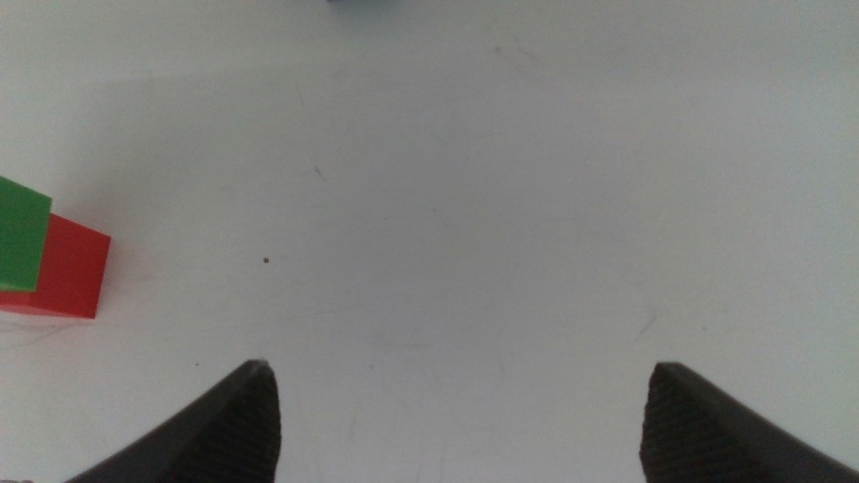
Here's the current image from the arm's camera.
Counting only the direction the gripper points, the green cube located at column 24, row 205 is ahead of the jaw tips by 177 millimetres.
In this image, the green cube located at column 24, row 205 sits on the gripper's left.
